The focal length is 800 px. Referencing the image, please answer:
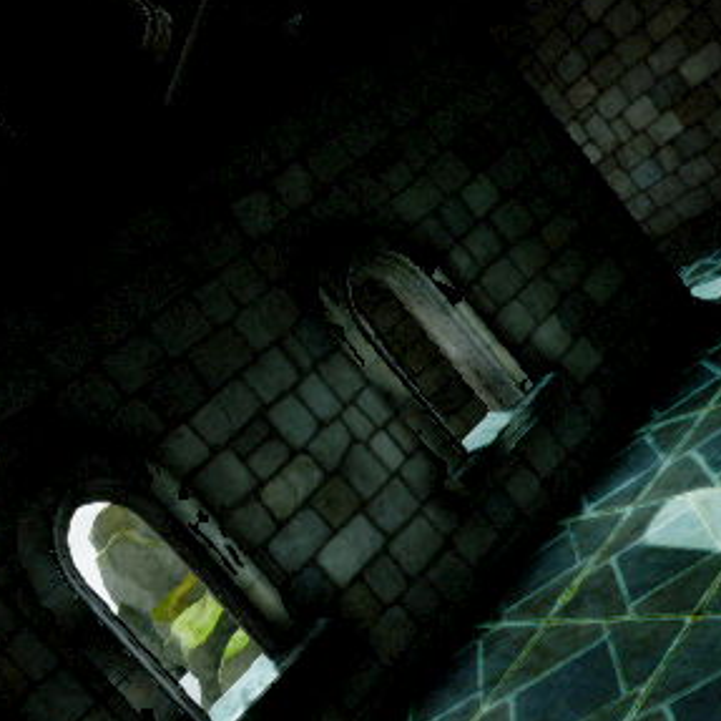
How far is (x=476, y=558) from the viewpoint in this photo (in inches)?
260

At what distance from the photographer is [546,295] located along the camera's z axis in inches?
310

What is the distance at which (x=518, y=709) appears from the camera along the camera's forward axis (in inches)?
189

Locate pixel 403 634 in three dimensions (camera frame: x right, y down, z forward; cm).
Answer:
(32, 215, 609)

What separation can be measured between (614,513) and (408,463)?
1.64 m

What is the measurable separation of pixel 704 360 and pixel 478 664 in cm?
395

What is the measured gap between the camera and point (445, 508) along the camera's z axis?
6631 mm

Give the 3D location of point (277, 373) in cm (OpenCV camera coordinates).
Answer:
(-68, 13, 633)

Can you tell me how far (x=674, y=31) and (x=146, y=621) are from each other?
22852mm

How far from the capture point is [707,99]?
35.6 feet

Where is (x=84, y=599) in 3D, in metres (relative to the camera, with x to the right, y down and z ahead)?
(-1.85, 1.59, 5.04)

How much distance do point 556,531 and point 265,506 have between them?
2544 millimetres

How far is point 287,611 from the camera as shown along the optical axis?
18.8ft

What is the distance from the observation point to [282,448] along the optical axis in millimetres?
6130

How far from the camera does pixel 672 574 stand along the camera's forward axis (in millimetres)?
5041

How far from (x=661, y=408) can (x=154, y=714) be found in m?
5.22

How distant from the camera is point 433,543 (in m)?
6.47
